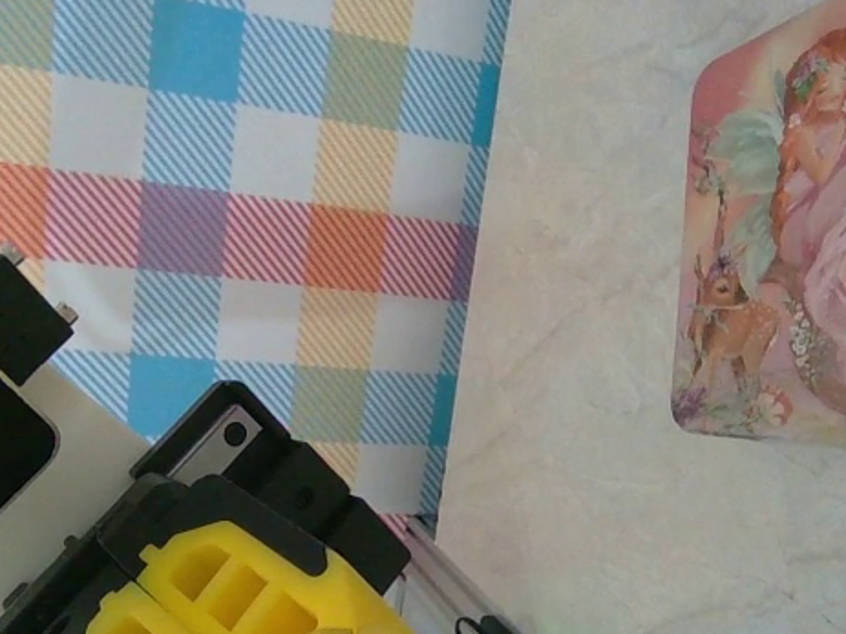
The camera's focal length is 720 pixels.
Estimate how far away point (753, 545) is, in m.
0.40
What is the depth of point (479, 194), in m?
0.82
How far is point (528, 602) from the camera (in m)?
0.62
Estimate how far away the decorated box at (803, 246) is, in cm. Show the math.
True span ≈ 17.4 cm
Opposite edges: (803, 15), (803, 439)
Span in the image = 439 − 15 = 424 px
Distance from the camera = focal length × true span ÷ span in the image = 720 × 17.4 ÷ 424 = 29.5 cm
